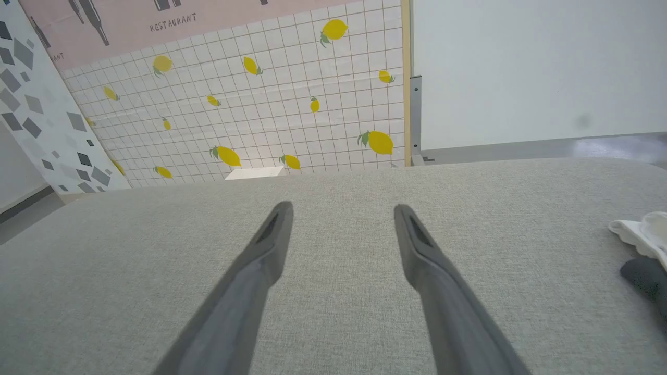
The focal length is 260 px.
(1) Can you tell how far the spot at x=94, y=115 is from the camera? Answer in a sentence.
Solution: The distance from the camera to the spot at x=94, y=115 comes out to 1.009 m.
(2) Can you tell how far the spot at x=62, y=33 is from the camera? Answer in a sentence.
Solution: The distance from the camera to the spot at x=62, y=33 comes out to 0.833 m.
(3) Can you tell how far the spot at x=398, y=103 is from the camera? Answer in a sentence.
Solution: The distance from the camera to the spot at x=398, y=103 comes out to 0.808 m.
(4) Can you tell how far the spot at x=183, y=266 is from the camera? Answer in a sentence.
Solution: The distance from the camera to the spot at x=183, y=266 comes out to 0.264 m.
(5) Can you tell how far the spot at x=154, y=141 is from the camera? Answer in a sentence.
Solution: The distance from the camera to the spot at x=154, y=141 comes out to 1.037 m.
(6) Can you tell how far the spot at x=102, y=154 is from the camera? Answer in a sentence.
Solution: The distance from the camera to the spot at x=102, y=154 comes out to 1.115 m.
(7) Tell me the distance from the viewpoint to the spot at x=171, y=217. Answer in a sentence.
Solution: Seen from the camera, the spot at x=171, y=217 lies at a depth of 0.361 m.
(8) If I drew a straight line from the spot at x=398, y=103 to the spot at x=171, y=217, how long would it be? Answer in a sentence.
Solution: The real-world distance between the spot at x=398, y=103 and the spot at x=171, y=217 is approximately 0.696 m.
